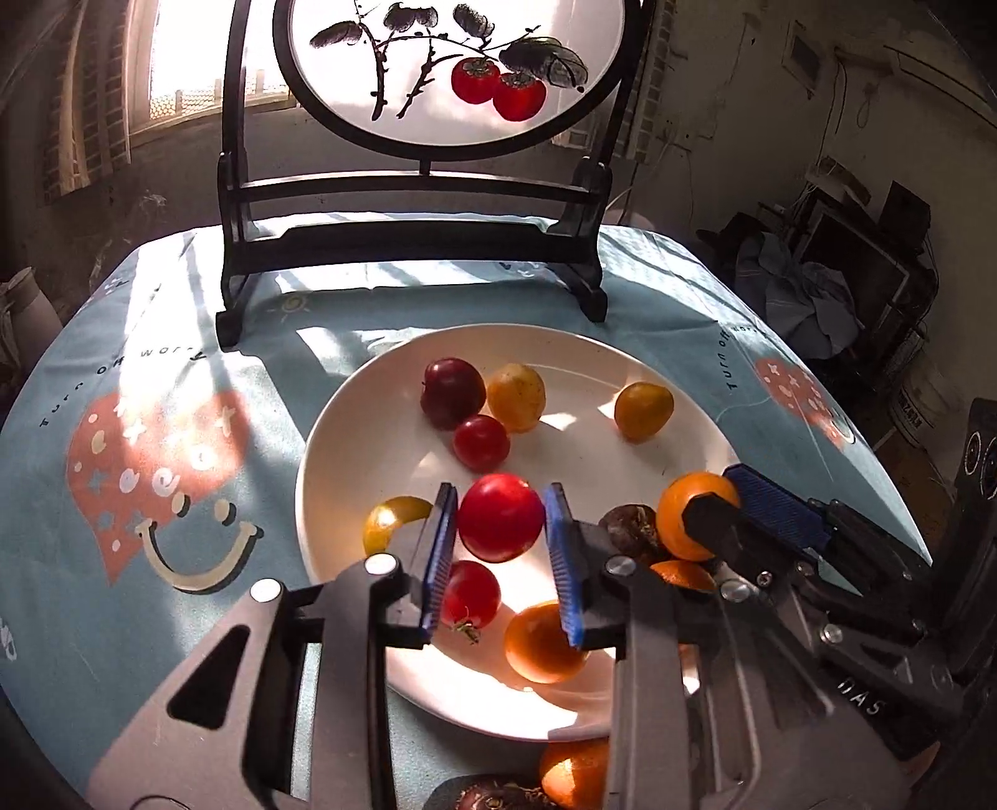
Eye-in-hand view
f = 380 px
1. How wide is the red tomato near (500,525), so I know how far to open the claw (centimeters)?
I'd put it at 2.8 cm.
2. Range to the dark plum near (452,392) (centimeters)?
21.4 cm or so.
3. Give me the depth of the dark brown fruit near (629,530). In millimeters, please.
The dark brown fruit near (629,530) sits about 172 mm away.
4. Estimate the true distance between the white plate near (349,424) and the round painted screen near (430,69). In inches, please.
Around 11.0 in, point to point.
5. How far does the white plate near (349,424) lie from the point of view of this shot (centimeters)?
That's 19.6 cm.
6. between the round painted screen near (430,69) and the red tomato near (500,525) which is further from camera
The round painted screen, I'd say.
